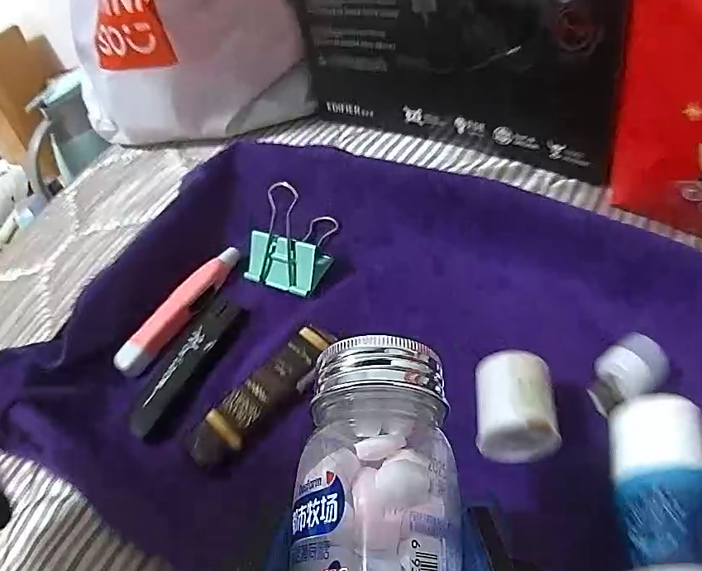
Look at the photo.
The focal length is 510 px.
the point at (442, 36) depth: 27.5 centimetres
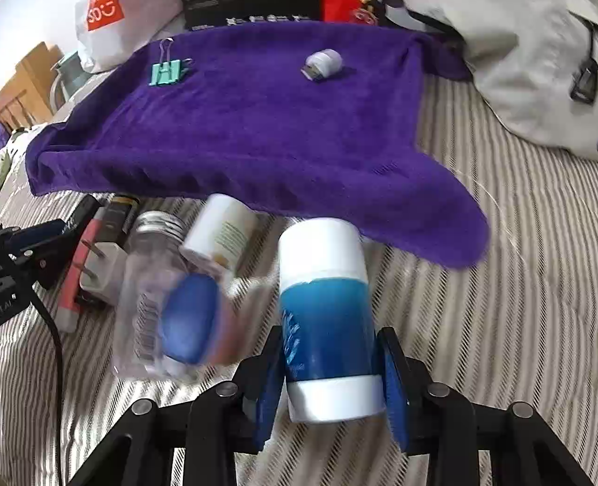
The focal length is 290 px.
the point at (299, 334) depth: 9.6 centimetres
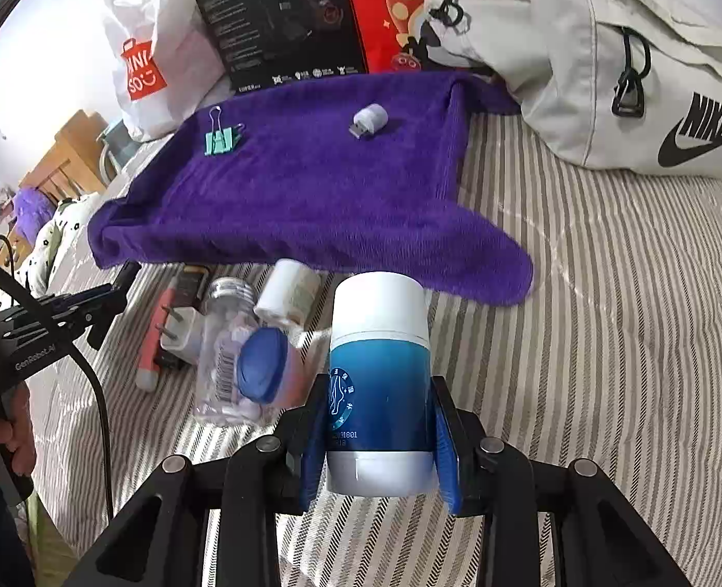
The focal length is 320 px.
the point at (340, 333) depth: 10.4 centimetres
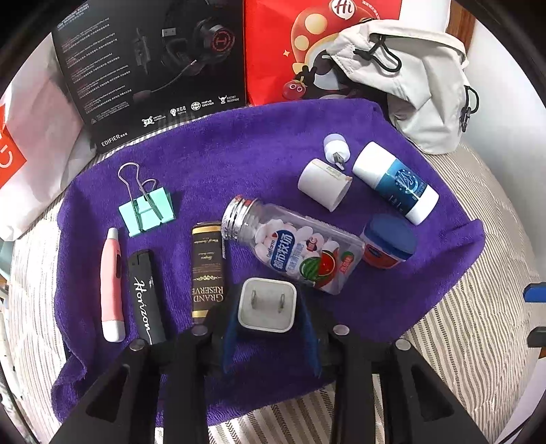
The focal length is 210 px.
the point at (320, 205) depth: 15.9 centimetres
